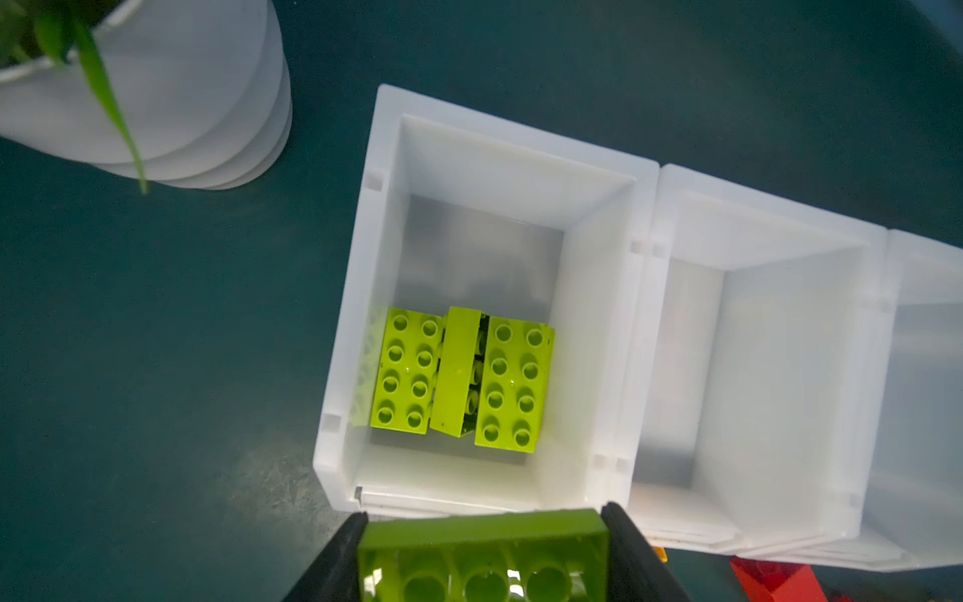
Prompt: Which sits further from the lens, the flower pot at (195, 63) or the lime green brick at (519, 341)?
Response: the lime green brick

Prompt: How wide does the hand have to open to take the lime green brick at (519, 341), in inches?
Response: 1.3 inches

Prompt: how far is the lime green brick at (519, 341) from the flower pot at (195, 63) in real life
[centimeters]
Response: 15.7 centimeters

